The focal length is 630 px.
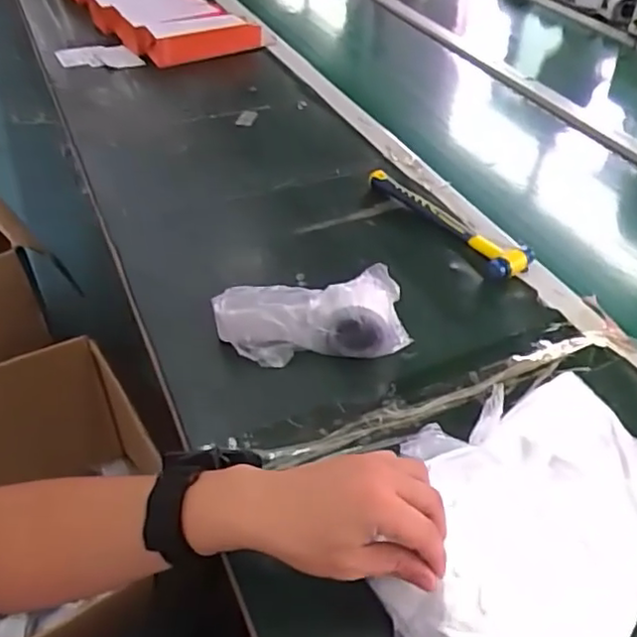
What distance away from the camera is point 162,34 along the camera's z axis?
3.678 ft

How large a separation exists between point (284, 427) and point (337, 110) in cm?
63.3

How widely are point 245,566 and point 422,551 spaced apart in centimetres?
13.5

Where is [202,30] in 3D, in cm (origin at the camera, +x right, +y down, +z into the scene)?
(-20.7, -51.5, 112.7)

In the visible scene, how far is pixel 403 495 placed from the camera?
15.48 inches

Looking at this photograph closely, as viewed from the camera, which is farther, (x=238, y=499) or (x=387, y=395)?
(x=387, y=395)

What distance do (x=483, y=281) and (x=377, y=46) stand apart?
1.010 m

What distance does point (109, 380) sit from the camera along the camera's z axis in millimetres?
1057

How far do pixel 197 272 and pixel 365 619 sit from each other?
439 mm

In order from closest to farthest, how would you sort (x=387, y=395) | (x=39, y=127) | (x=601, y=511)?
(x=601, y=511) < (x=387, y=395) < (x=39, y=127)

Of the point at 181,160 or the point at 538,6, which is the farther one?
the point at 538,6

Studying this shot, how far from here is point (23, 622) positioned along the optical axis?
0.947 m

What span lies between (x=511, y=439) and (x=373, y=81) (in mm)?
1303

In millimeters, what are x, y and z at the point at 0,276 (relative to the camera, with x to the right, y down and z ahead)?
(-620, -82, 1230)

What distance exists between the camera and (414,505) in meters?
0.393

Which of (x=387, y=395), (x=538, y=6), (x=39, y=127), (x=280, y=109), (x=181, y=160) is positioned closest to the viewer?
(x=387, y=395)

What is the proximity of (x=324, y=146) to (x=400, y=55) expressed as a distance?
682mm

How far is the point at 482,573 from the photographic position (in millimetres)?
402

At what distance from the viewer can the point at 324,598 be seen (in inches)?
17.13

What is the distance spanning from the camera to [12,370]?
102.8cm

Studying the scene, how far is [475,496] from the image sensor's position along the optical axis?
439 millimetres

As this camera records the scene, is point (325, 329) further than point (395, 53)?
No

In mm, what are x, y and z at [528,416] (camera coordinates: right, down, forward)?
(163, 76, 490)
